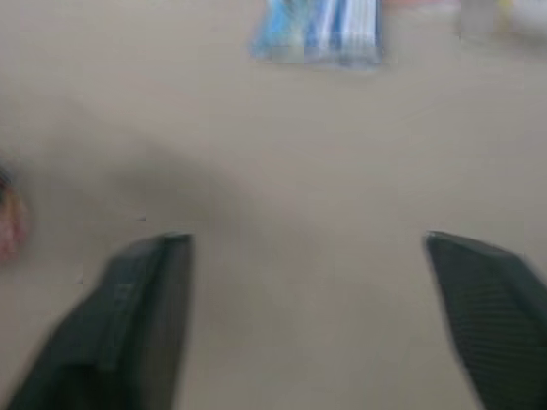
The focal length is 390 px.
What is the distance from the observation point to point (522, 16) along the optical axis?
0.359 metres

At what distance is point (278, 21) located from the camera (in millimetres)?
409

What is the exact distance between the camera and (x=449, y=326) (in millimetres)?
91

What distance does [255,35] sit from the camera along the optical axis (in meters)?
0.400

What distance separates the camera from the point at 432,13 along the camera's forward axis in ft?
1.387

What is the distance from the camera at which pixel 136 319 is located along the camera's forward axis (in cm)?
6.0

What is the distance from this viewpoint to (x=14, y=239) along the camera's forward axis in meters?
0.219

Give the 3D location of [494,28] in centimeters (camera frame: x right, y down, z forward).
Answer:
(21.9, -17.6, 37.7)

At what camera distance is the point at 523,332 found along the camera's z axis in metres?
0.064

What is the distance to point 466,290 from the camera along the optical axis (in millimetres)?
83

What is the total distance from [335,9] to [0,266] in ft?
1.219

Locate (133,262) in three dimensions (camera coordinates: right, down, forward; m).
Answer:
(-0.026, 0.011, 0.071)

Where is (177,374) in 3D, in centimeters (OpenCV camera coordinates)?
(-1.9, 3.4, 7.7)

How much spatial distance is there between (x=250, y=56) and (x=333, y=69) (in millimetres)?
82
